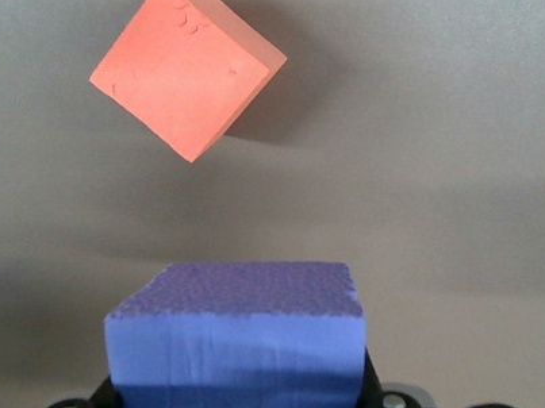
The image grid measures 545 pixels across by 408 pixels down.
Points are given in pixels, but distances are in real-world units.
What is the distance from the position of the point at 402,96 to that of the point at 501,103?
0.052 meters

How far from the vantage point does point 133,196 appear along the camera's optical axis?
325mm

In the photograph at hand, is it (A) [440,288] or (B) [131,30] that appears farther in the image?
(A) [440,288]

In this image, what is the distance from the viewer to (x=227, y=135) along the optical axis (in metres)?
0.301

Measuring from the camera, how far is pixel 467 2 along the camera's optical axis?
25.4 cm

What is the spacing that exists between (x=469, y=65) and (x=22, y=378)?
37.0cm

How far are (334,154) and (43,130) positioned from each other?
177mm

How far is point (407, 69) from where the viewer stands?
27.1cm

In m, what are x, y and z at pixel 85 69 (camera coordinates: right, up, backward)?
(-0.108, 0.078, -0.300)

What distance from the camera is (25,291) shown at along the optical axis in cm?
36.4

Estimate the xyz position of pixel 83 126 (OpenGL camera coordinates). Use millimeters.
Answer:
(-113, 47, -313)

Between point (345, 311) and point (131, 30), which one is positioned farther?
point (131, 30)

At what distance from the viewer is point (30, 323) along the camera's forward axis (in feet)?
1.225

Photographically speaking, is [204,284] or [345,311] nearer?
[345,311]

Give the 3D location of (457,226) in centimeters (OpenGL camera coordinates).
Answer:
(10.6, -1.2, -29.8)

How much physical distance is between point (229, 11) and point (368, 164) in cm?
11.2

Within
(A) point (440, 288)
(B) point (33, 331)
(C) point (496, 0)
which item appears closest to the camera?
(C) point (496, 0)

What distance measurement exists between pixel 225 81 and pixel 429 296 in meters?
0.181

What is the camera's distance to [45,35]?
296 mm

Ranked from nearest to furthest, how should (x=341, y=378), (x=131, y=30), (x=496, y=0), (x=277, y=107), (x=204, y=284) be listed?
(x=341, y=378)
(x=204, y=284)
(x=131, y=30)
(x=496, y=0)
(x=277, y=107)

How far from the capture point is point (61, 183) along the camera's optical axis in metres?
0.329

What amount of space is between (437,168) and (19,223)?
0.265 metres

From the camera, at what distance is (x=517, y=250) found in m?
0.298
